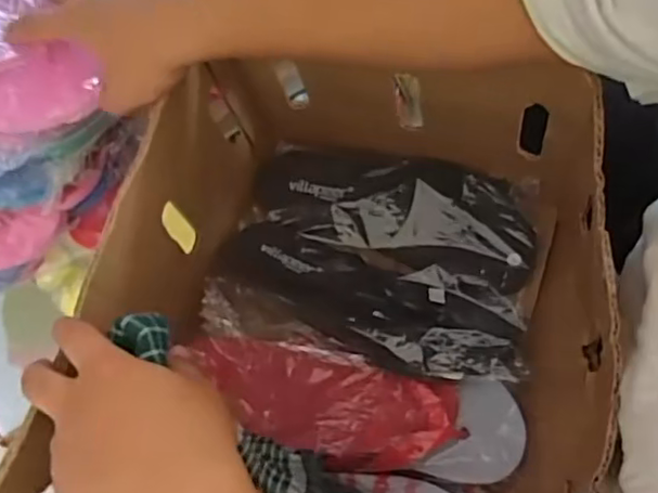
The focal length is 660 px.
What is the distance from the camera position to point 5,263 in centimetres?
61.6

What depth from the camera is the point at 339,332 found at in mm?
499

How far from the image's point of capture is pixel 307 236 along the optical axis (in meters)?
0.571

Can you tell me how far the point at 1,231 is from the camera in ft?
1.985

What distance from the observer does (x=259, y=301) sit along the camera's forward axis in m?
0.538

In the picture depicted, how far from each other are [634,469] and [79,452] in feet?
0.808

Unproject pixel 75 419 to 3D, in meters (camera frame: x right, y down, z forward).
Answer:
(-0.115, 0.079, 0.308)

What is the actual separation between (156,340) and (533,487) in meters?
0.292

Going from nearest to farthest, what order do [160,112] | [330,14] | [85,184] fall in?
[330,14]
[160,112]
[85,184]

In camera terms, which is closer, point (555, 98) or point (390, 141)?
point (555, 98)

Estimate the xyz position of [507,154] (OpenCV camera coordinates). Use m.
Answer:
(0.147, -0.076, 0.532)

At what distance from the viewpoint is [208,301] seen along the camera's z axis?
1.746 ft

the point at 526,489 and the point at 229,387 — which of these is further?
the point at 229,387

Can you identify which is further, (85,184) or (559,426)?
(85,184)

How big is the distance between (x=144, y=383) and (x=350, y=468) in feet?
0.769

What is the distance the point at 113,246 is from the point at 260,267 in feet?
0.533

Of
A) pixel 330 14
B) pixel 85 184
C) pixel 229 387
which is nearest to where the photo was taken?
pixel 330 14

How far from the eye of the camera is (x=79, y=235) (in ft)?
2.109

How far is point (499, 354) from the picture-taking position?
1.526 ft

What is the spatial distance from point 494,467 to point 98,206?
16.93 inches

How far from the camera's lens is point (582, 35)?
322 mm

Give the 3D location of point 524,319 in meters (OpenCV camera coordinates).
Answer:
(0.160, 0.059, 0.532)

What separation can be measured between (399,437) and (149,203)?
0.781 feet
